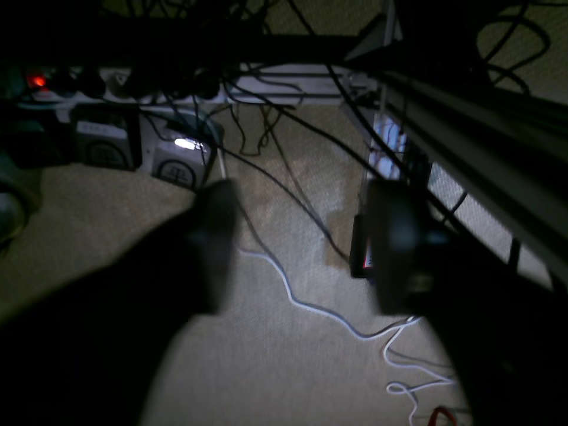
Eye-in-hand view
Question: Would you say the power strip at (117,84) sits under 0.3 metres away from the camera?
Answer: No.

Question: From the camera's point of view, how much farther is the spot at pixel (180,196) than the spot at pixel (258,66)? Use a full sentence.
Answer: How much farther the spot at pixel (180,196) is than the spot at pixel (258,66) from the camera: 0.198 metres.

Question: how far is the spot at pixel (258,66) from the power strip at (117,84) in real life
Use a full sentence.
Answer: The vector from the power strip at (117,84) to the spot at pixel (258,66) has a length of 0.192 metres.

